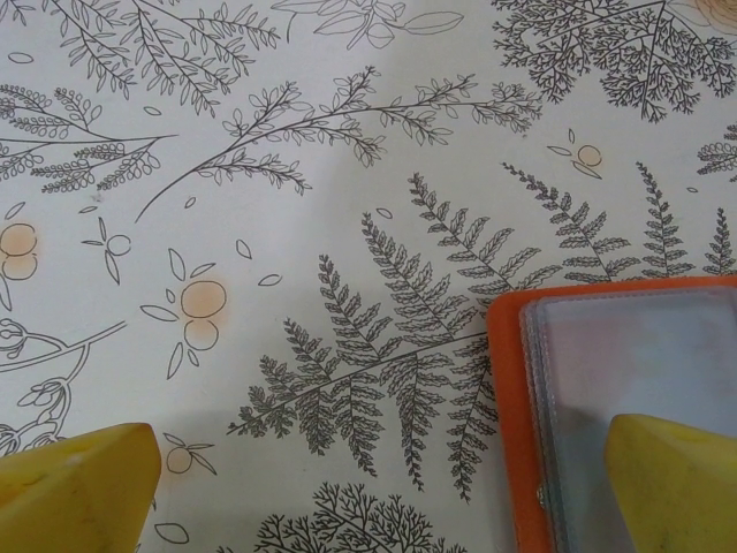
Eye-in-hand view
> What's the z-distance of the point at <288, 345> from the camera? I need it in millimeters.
Around 126 millimeters.
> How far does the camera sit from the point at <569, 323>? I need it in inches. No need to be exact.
Around 4 inches.
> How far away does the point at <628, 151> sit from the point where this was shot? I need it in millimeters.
Around 142 millimeters.
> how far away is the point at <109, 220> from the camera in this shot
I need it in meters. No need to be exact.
Around 0.13 meters.
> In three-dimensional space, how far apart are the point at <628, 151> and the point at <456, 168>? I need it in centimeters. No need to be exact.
Around 6 centimeters.
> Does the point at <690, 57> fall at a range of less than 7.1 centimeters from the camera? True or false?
False.
